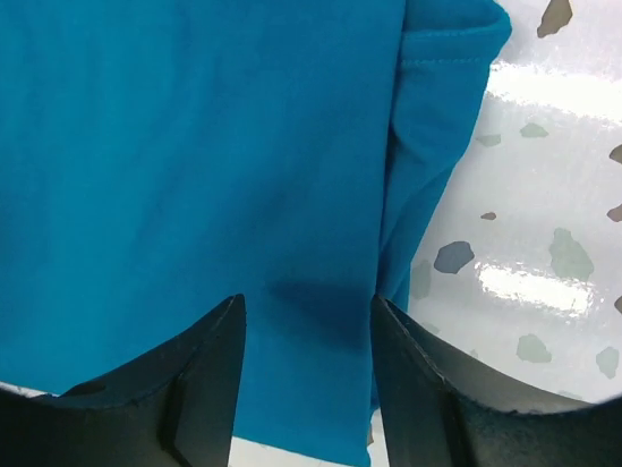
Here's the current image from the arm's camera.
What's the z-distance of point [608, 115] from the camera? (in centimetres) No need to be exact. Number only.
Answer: 15
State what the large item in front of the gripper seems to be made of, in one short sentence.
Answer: It seems to be made of soft, woven or knitted fabric.
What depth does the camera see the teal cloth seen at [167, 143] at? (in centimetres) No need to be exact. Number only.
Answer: 18
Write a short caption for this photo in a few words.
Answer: Black gripper over folded blue fabric
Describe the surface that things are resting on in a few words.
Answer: A shiny white terrazzo-patterned surface
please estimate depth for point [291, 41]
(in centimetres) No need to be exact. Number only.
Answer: 15
